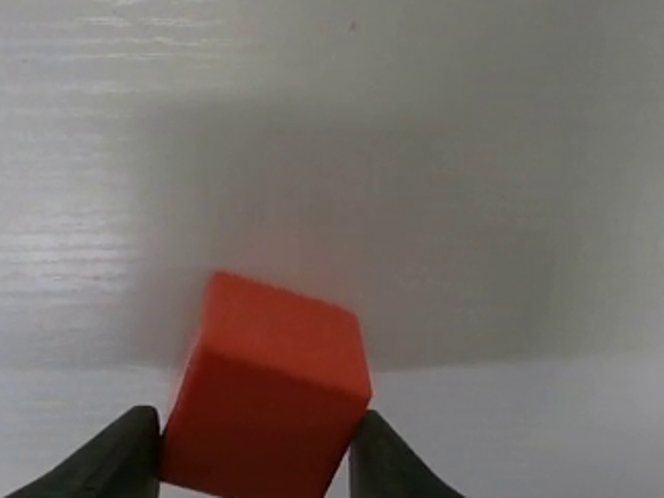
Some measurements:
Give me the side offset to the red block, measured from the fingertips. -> Right: 4 millimetres.
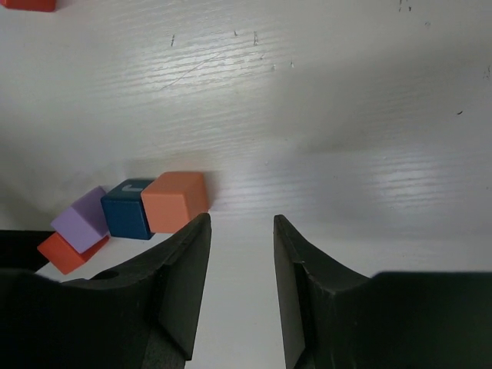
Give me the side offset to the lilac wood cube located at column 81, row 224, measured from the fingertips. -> Left: 110 millimetres.
